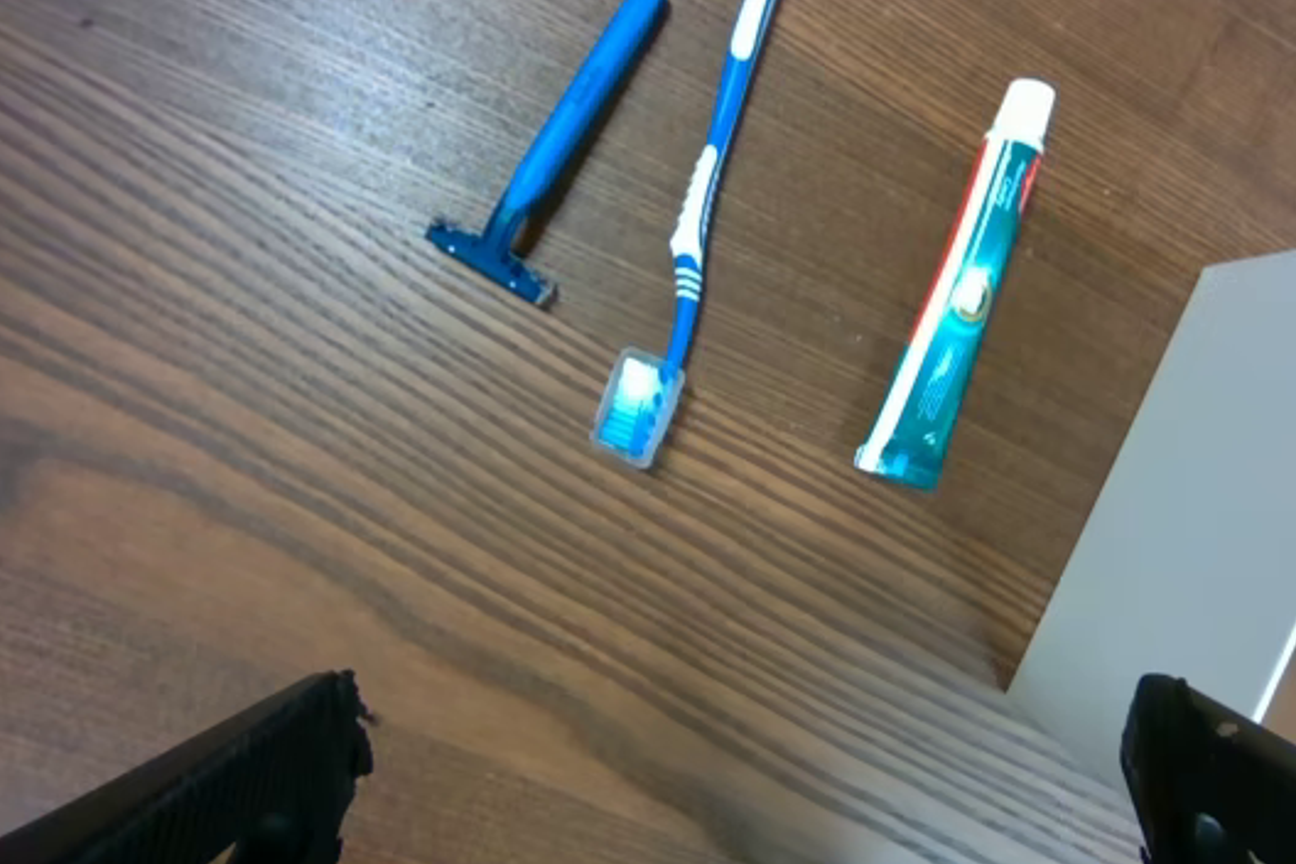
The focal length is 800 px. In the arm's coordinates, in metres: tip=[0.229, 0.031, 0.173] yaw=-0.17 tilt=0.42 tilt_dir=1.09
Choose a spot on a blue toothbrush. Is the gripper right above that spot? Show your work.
Blue toothbrush: pixel (644, 384)
Going straight down, the gripper lands at: (671, 496)
Offset right in the image ~ -0.010 m
Offset up in the image ~ 0.040 m
Image right, in the arm's axes = (cos(yaw), sin(yaw)) = (cos(-0.17), sin(-0.17)) = (0.986, -0.169)
Image up, in the arm's axes = (-sin(yaw), cos(yaw)) = (0.169, 0.986)
Move = offset right * image right + offset up * image up = -0.010 * (0.986, -0.169) + 0.040 * (0.169, 0.986) = (-0.003, 0.041) m
Target = tip + move = (0.229, 0.031) + (-0.003, 0.041) = (0.226, 0.072) m
Distance to move = sqrt((-0.003)**2 + 0.041**2) = 0.041 m
Lined up (within 0.02 m)? 0.041 >= 0.02, so no
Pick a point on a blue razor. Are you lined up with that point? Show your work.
Blue razor: pixel (482, 249)
Going straight down, the gripper lands at: (671, 496)
Offset right in the image ~ -0.062 m
Offset up in the image ~ 0.083 m
Image right, in the arm's axes = (cos(yaw), sin(yaw)) = (cos(-0.17), sin(-0.17)) = (0.986, -0.169)
Image up, in the arm's axes = (-sin(yaw), cos(yaw)) = (0.169, 0.986)
Move = offset right * image right + offset up * image up = -0.062 * (0.986, -0.169) + 0.083 * (0.169, 0.986) = (-0.047, 0.092) m
Target = tip + move = (0.229, 0.031) + (-0.047, 0.092) = (0.182, 0.123) m
Distance to move = sqrt((-0.047)**2 + 0.092**2) = 0.103 m
Lined up (within 0.02 m)? 0.103 >= 0.02, so no
